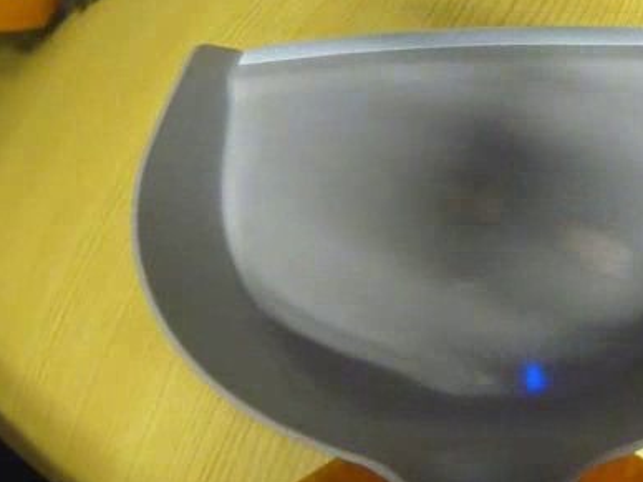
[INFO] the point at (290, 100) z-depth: 18.7 centimeters
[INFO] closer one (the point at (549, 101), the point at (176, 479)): The point at (549, 101)
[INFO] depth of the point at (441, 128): 17.0 centimeters
